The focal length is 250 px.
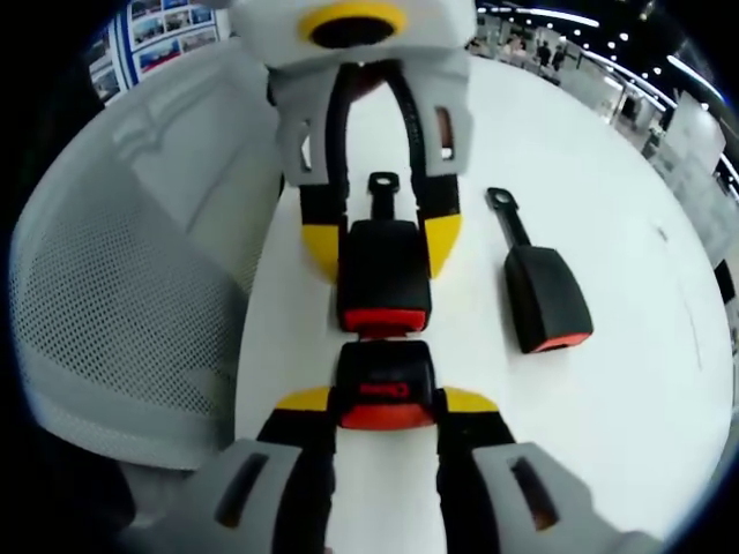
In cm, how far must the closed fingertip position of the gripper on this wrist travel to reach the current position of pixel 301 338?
6.2

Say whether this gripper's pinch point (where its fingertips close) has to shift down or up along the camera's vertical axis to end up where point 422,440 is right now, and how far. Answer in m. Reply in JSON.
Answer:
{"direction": "down", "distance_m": 0.028}

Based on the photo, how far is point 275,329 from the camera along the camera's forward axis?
15.1cm

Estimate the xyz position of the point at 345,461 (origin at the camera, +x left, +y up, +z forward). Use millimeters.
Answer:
(18, -101, 111)

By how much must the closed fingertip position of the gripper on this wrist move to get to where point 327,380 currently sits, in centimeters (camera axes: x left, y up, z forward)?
(3.4, 0.4, 1.0)

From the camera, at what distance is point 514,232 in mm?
176

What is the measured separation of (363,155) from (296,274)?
0.160 m

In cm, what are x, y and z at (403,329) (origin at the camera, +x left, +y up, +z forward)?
(-1.5, -2.7, 13.8)

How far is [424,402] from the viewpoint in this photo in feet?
0.343

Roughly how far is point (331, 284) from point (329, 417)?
99 mm

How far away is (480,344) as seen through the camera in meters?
0.142

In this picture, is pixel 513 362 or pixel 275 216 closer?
pixel 513 362

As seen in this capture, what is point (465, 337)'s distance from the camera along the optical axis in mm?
145

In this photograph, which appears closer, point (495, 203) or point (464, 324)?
point (464, 324)

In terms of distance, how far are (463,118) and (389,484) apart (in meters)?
0.192

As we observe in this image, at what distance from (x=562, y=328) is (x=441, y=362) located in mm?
78

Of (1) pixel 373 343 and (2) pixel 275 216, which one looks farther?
(2) pixel 275 216

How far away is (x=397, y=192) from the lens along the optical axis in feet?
0.688

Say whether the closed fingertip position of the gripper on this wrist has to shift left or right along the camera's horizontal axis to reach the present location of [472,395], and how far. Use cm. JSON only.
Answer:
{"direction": "right", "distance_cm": 3.8}

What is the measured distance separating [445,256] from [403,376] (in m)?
0.071

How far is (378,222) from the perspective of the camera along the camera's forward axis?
16.0cm

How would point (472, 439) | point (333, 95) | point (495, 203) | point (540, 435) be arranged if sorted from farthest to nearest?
point (495, 203) > point (540, 435) > point (333, 95) > point (472, 439)

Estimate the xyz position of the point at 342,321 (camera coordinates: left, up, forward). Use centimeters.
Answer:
(2.0, -2.2, 13.5)

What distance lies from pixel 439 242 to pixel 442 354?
6.7 centimetres

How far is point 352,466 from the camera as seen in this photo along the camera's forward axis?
109 millimetres

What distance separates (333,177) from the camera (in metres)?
0.113

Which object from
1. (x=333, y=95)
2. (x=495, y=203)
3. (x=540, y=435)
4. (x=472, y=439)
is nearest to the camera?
(x=472, y=439)
